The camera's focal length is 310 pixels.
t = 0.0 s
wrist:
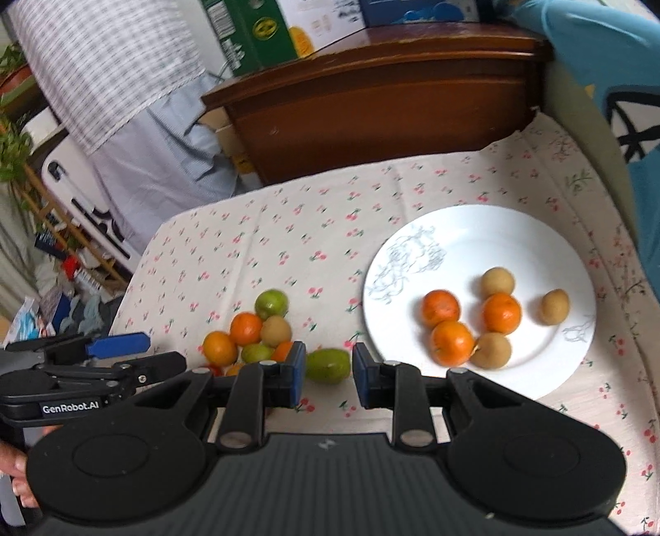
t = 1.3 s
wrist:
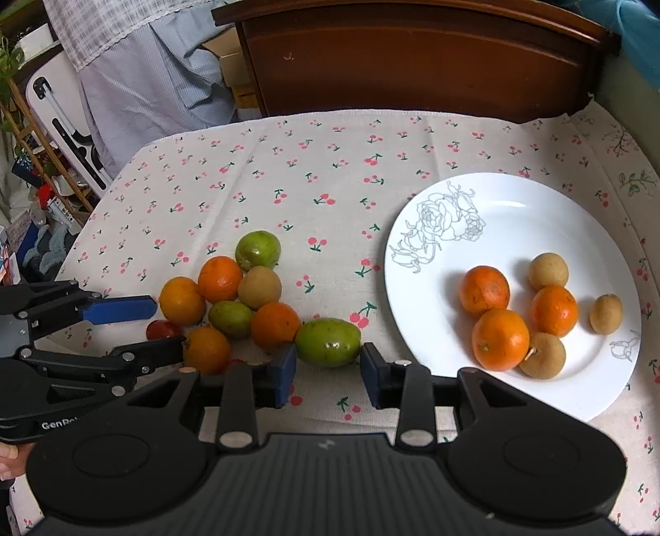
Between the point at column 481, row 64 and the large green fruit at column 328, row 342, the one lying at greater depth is the point at column 481, row 64.
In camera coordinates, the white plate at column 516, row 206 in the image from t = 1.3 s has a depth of 21 cm.
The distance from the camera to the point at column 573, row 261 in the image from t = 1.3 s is 18 cm.
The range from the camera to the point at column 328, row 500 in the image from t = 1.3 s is 4 cm.
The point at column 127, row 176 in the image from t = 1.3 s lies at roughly 34 cm from the camera.
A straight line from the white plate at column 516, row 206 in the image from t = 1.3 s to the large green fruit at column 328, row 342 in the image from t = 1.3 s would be 19 cm long.
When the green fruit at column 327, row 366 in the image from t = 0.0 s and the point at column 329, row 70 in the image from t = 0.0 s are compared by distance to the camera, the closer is the green fruit at column 327, row 366 in the image from t = 0.0 s.
